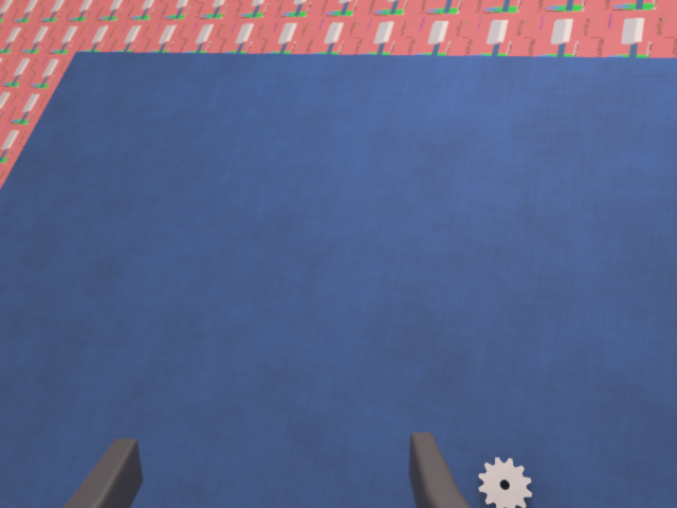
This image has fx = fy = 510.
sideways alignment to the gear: 13.9 centimetres right.
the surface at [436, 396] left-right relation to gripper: Right.
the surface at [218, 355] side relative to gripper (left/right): Left.
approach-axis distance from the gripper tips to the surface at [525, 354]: 25.7 centimetres.
